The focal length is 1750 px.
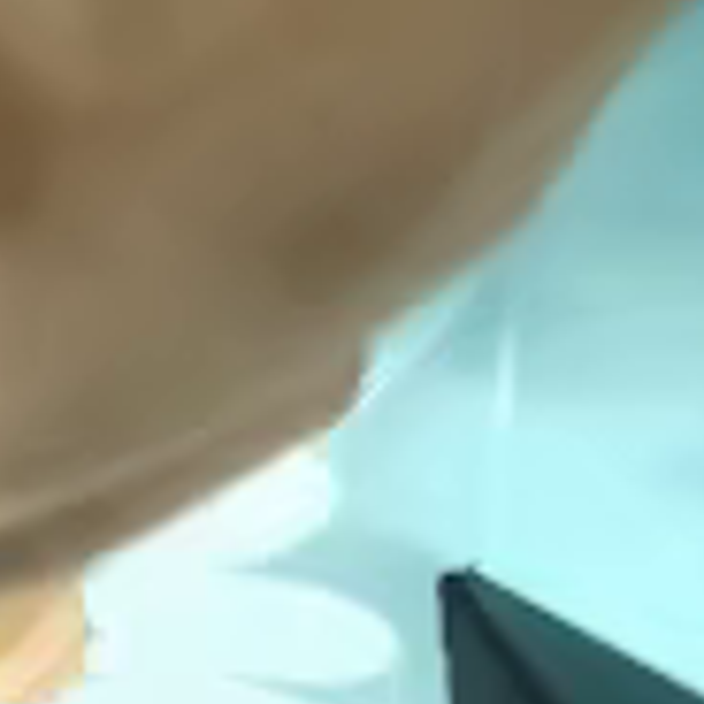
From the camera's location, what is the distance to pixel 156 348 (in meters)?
0.19

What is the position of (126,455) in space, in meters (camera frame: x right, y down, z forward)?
(-0.026, 0.012, 0.204)

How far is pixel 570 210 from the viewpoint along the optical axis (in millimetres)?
166

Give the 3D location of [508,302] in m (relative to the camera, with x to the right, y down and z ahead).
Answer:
(0.015, -0.005, 0.174)

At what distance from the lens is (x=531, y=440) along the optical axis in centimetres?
18.1

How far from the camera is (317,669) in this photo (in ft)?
0.70

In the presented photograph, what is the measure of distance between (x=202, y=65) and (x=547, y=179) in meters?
0.04

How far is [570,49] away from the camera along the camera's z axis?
156 millimetres

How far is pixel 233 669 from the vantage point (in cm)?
22.1

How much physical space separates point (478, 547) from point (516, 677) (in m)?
0.02

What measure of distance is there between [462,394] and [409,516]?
0.062 feet

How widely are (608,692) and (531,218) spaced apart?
0.04 m

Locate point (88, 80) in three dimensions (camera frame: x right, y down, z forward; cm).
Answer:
(-2.8, -2.9, 18.3)

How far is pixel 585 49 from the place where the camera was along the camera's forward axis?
15.5cm

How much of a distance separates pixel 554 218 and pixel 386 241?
1.7 cm

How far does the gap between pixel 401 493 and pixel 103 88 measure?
0.178ft

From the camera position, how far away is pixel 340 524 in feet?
0.66

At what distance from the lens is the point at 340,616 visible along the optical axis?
0.681 feet
